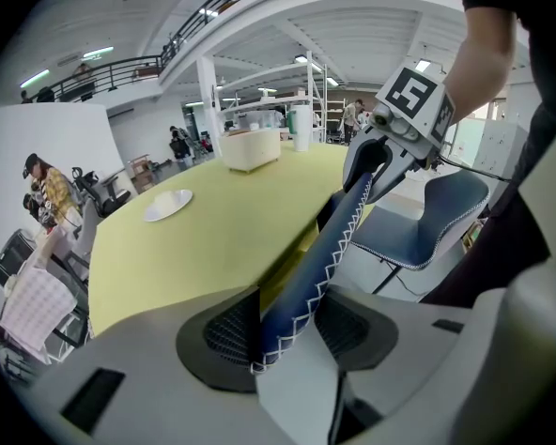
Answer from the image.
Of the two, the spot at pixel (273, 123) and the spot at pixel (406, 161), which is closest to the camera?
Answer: It's the spot at pixel (406, 161).
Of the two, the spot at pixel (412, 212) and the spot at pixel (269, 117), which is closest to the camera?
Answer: It's the spot at pixel (412, 212).
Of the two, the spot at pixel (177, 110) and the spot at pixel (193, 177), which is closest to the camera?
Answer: It's the spot at pixel (193, 177).
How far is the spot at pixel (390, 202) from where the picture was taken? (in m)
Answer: 1.8 metres from the camera.
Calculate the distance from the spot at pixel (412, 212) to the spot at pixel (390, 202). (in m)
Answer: It comes to 0.4 metres.
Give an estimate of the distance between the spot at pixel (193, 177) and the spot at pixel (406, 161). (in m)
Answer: Around 0.6 metres, point to point.
